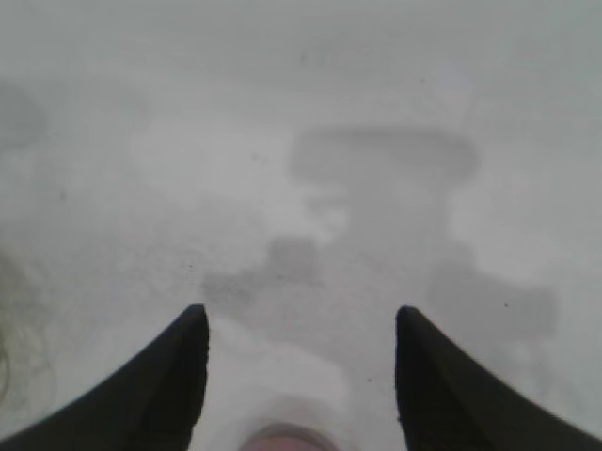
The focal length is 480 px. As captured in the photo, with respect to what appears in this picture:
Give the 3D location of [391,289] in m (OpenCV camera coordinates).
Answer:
(0.040, 0.034, 0.221)

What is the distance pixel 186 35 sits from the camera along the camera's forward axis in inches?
9.20

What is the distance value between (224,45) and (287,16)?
33 millimetres

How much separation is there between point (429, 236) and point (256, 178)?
85mm

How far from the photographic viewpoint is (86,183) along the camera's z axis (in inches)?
9.62

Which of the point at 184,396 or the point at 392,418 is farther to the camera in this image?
the point at 392,418

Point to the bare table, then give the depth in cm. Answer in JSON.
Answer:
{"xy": [301, 141], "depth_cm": 22.6}

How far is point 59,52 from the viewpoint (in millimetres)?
245

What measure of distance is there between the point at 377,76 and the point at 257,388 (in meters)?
0.16

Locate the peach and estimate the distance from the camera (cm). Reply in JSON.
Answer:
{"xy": [283, 438], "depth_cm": 23.1}

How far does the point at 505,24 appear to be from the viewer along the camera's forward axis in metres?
0.21

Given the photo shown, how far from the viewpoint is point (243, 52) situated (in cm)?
22.9

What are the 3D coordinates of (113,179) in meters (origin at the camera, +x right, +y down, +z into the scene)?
(-0.095, -0.018, 0.242)

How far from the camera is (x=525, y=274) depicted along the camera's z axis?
8.35 inches

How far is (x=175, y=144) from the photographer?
23.6 centimetres

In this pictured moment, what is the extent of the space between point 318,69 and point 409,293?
111mm

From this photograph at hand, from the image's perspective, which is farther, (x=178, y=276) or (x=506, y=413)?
(x=178, y=276)

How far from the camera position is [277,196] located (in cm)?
22.8
